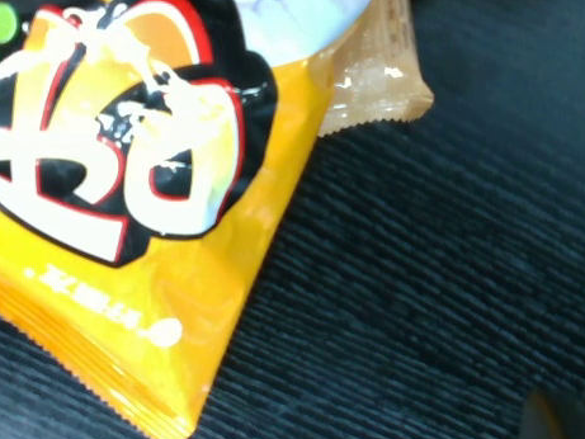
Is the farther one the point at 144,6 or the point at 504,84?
the point at 504,84

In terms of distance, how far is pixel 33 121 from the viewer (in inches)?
7.54

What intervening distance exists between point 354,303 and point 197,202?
0.093 meters

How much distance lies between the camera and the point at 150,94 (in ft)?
0.610

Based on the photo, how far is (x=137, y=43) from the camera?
182 mm

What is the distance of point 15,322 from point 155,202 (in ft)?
0.234

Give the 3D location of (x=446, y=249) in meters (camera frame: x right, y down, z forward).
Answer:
(0.054, 0.011, 0.272)

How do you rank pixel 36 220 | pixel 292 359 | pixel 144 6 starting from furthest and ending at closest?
pixel 292 359 > pixel 36 220 > pixel 144 6

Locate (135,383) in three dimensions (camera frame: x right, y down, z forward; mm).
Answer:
(-48, 50, 231)

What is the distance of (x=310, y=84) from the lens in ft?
0.640

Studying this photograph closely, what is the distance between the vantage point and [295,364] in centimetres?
27.0

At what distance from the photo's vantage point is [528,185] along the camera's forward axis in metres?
0.272

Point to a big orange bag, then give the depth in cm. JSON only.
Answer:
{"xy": [109, 160], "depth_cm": 19.3}

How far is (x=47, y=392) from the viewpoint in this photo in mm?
270

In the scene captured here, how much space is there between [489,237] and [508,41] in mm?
69

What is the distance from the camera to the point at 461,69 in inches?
10.74

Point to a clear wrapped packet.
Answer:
[374, 70]

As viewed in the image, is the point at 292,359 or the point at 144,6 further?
the point at 292,359
